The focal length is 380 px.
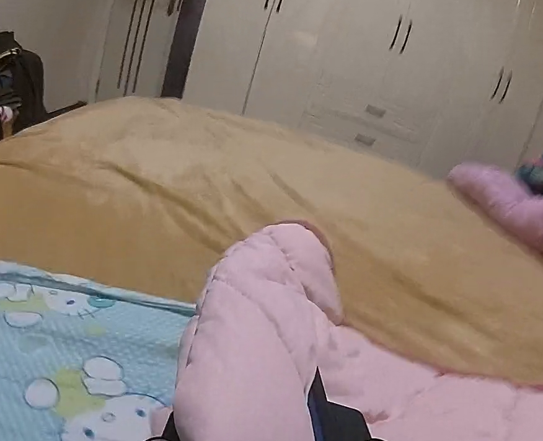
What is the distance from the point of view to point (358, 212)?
32.28 inches

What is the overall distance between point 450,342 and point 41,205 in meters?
0.60

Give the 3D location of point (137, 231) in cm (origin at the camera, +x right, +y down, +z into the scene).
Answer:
(-17.7, 1.1, 48.7)

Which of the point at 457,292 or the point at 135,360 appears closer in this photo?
the point at 135,360

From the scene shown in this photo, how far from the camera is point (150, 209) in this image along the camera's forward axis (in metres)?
0.55

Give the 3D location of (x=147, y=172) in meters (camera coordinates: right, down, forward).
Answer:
(-0.229, -0.095, 0.684)

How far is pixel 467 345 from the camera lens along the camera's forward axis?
1.510 ft

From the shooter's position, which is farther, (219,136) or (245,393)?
(219,136)

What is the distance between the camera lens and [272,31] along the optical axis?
215.6cm

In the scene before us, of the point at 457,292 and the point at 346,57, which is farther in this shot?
the point at 346,57

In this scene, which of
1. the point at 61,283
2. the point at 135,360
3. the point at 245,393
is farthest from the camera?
the point at 61,283

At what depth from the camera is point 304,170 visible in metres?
1.00

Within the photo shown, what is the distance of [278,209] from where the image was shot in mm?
696

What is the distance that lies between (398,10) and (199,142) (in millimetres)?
1858

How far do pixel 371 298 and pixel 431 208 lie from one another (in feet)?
2.29

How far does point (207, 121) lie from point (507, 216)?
1085 millimetres

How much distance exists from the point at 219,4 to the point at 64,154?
6.157 feet

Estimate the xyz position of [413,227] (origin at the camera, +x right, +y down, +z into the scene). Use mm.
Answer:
(329, 9, 845)

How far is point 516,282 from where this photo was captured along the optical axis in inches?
30.80

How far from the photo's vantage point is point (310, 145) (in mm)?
1320

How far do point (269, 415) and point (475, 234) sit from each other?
3.661 ft

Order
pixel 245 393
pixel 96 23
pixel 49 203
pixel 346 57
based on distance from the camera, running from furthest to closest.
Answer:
pixel 96 23 > pixel 346 57 > pixel 49 203 > pixel 245 393

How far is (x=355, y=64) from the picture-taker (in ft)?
7.34
